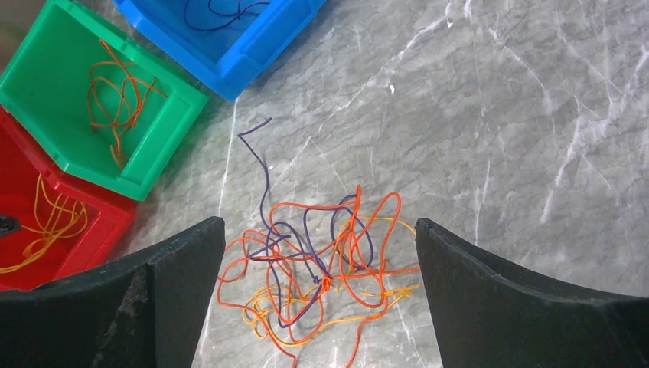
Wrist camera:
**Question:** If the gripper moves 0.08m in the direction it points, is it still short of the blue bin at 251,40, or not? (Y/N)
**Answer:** Y

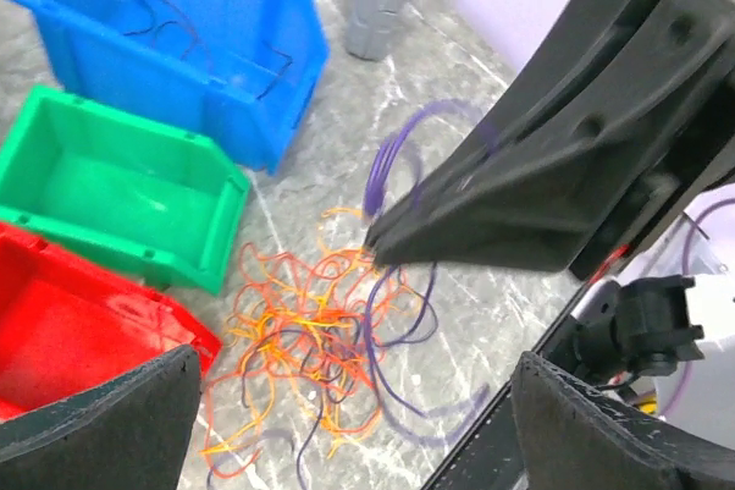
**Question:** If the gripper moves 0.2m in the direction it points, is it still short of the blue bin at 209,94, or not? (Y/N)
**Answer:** Y

